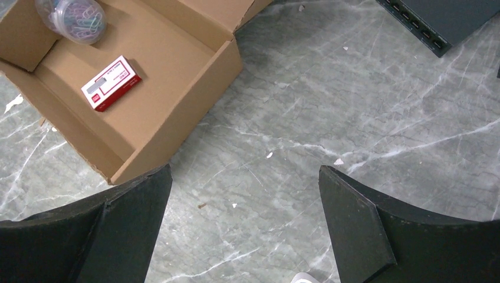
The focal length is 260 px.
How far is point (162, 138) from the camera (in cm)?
26.1
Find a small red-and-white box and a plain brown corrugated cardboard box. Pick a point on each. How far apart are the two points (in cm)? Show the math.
Small red-and-white box: pixel (107, 88), depth ≈ 31.8 cm
Plain brown corrugated cardboard box: pixel (172, 36), depth ≈ 33.6 cm
Difference across the image ≈ 10.4 cm
Depth difference = 33.6 - 31.8 = 1.8 cm
Total distance = sqrt(difference across the image^2 + depth difference^2) = sqrt(10.4^2 + 1.8^2) = 10.6 cm
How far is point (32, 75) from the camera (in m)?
0.355
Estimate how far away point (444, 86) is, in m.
0.273
